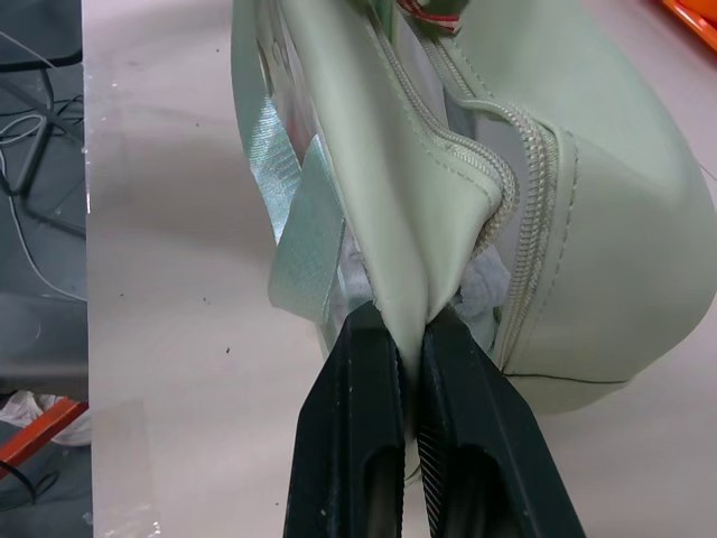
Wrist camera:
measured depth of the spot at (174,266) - 23.9cm.
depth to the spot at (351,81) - 9.2cm.
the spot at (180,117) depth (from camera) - 30.3cm.
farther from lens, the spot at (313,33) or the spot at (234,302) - The spot at (234,302).
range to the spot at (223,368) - 20.8cm.
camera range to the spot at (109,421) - 19.9cm.
